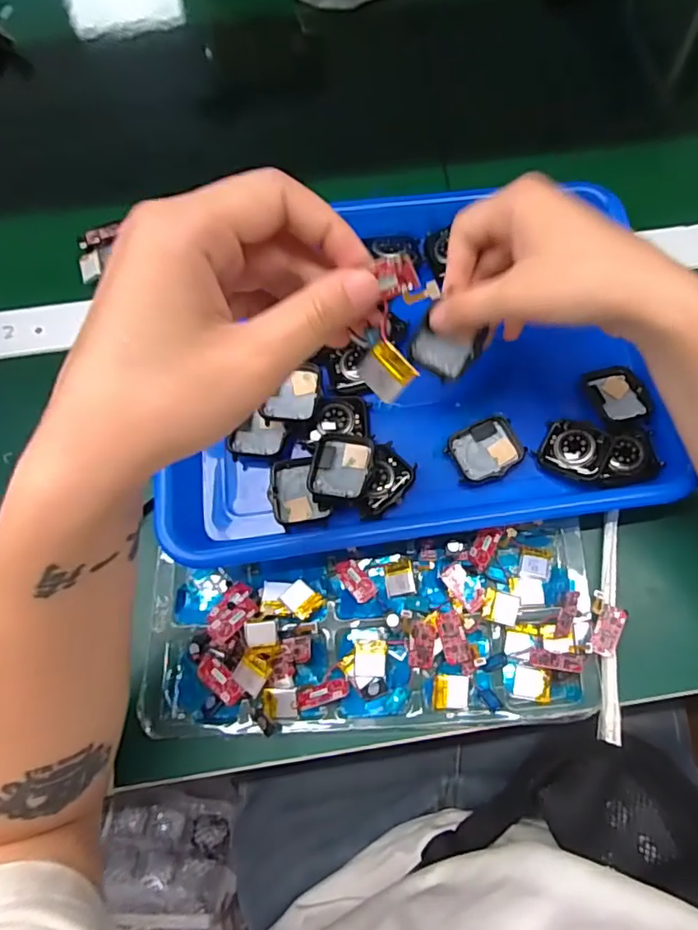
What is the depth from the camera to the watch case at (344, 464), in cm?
33.9
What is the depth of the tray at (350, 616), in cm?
32.9
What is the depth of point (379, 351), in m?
0.206
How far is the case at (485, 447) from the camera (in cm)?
35.2
